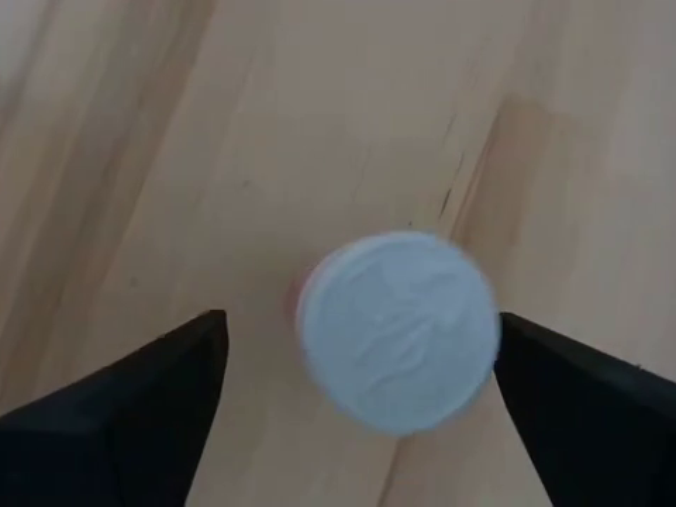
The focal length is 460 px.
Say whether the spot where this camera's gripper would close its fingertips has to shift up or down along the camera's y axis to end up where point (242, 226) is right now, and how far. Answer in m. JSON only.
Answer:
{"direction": "up", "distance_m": 0.030}

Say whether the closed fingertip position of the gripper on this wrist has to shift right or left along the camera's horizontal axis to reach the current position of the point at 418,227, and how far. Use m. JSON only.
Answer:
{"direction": "right", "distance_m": 0.022}

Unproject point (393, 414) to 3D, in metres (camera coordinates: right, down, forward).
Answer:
(0.011, 0.031, 0.089)

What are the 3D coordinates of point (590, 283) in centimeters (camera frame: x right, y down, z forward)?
(9.7, 1.2, 17.7)

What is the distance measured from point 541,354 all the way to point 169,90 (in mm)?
142

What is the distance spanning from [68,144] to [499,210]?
15.5 centimetres

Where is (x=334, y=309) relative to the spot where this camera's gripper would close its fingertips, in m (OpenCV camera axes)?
(-0.008, -0.009, -0.020)

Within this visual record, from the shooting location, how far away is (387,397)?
8.9 centimetres

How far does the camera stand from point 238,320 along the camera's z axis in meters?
0.16

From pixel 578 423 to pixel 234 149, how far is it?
0.426ft

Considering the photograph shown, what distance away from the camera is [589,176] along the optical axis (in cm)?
17.9

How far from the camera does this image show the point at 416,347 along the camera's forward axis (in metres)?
0.09

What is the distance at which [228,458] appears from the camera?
0.15 metres

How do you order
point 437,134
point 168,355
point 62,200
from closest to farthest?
1. point 168,355
2. point 62,200
3. point 437,134

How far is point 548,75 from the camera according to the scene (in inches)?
7.01

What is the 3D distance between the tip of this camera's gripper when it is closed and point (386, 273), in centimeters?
2.5

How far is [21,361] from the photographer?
146 mm

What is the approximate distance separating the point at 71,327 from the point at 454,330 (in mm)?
126

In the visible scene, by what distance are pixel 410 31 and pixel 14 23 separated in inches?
5.44

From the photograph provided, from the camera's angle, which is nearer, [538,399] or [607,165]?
[538,399]

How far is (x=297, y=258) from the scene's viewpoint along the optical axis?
0.16m

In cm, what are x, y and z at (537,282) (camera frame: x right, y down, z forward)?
(7.5, 1.1, 17.3)

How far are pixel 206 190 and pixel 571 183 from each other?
0.14 metres

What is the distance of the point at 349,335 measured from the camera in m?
0.09

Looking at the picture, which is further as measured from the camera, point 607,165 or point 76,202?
point 607,165

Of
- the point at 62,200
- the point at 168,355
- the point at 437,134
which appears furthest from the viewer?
the point at 437,134

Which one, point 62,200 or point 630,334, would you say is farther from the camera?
point 630,334
